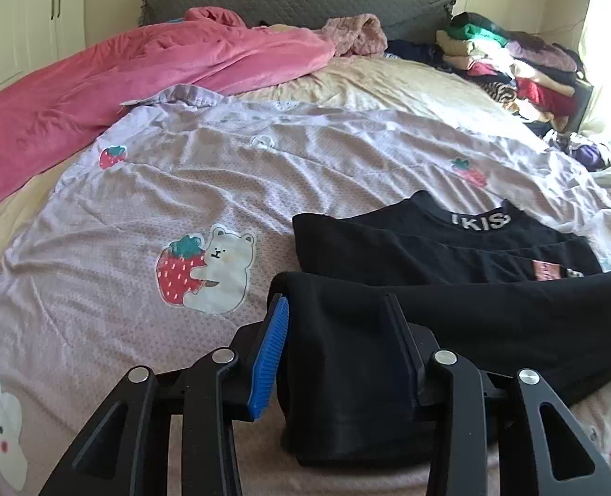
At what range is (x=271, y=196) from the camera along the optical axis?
29.6 cm

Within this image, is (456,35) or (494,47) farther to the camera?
(456,35)

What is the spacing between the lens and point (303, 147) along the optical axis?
1.208 feet

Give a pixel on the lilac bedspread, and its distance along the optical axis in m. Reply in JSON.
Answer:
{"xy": [192, 178], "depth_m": 0.326}

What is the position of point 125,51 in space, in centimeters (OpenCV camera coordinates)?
(-62.6, -63.5, 65.2)

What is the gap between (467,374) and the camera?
63 millimetres

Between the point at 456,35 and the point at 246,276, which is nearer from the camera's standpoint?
the point at 246,276

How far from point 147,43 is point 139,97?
332 mm

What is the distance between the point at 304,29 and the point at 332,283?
3.722ft

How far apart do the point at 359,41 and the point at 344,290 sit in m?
1.555

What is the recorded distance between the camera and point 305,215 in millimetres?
253

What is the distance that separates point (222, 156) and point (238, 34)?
658 millimetres

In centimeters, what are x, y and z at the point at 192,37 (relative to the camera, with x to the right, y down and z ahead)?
(-35.4, -61.3, 63.9)

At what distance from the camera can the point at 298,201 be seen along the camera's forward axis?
30.2 cm

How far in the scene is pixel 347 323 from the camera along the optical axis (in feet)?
0.512

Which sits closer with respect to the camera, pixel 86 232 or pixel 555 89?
pixel 86 232

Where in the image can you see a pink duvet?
(98, 90)

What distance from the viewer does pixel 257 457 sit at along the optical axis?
0.134m

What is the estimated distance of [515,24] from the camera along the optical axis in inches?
52.81
